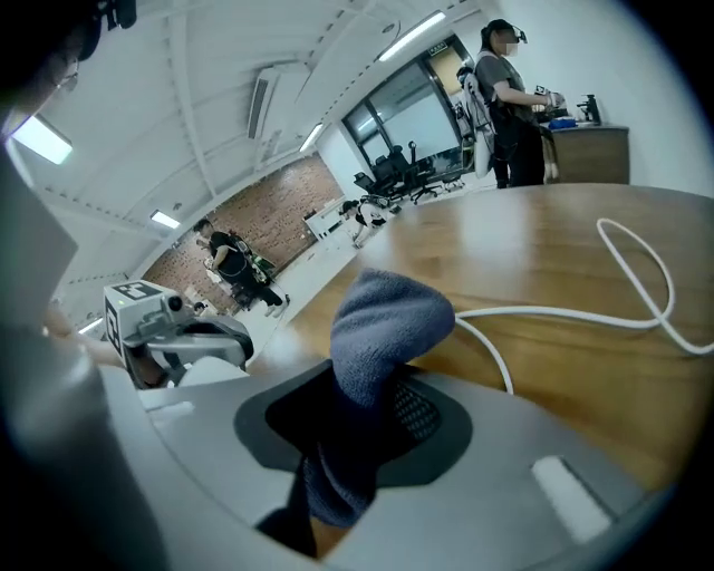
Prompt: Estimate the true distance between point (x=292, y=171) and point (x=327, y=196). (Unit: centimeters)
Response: 131.3 cm

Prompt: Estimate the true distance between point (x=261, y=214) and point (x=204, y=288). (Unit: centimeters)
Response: 241.6 cm

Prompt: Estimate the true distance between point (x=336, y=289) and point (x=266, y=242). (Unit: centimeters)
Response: 475.1 cm

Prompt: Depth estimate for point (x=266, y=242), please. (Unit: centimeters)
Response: 421.8 cm

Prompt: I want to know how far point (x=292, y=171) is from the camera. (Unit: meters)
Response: 4.302 m

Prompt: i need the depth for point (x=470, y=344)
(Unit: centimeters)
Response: 10.8 cm

